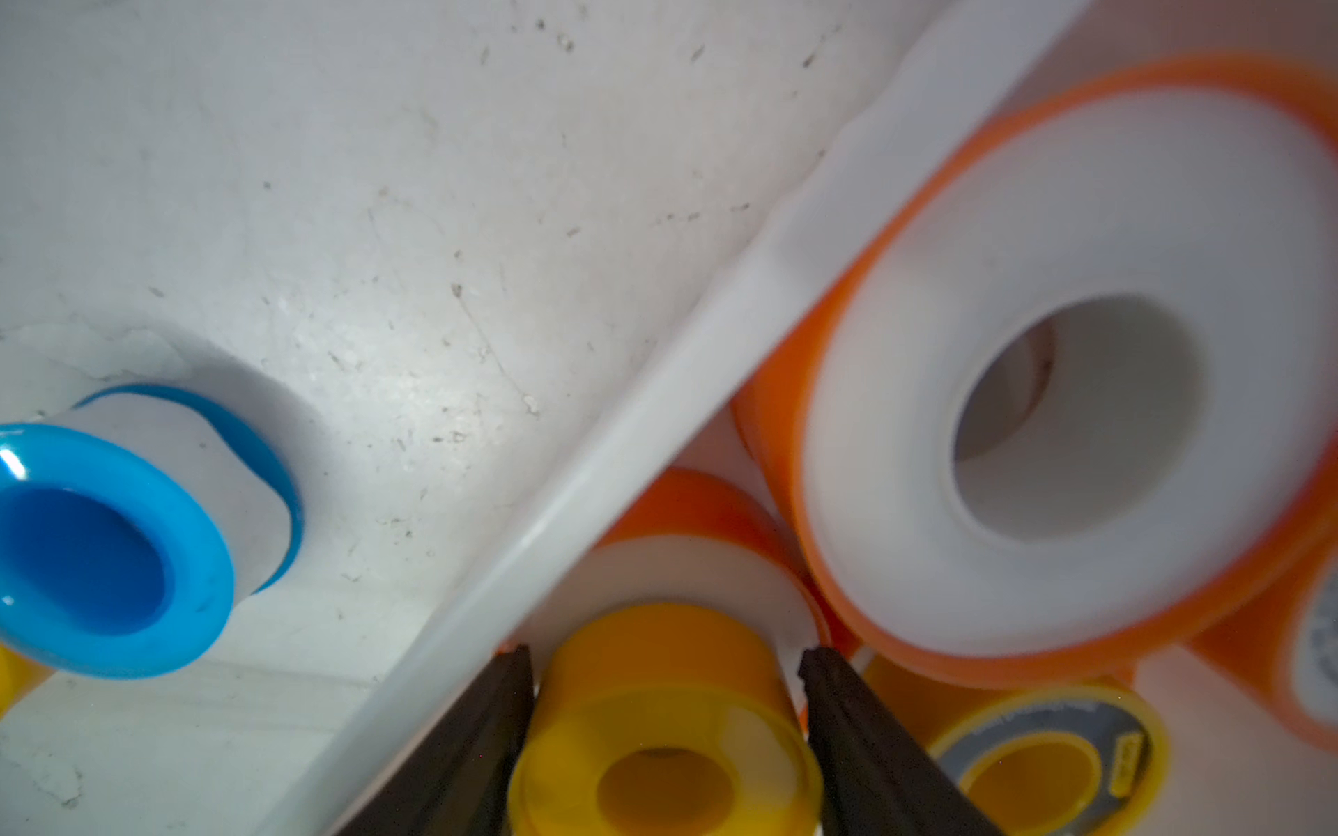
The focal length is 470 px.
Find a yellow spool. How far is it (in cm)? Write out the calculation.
Pixel: (620, 706)
Edge pixels: (532, 720), (796, 720)
Span in the image = 796 − 532 = 264 px
Physical span ≈ 4.4 cm
Depth = focal length × physical span ÷ span in the image = 470 × 4.4 ÷ 264 = 7.8 cm
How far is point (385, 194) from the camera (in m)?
0.093
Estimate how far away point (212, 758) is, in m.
0.138
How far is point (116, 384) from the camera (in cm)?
10.3
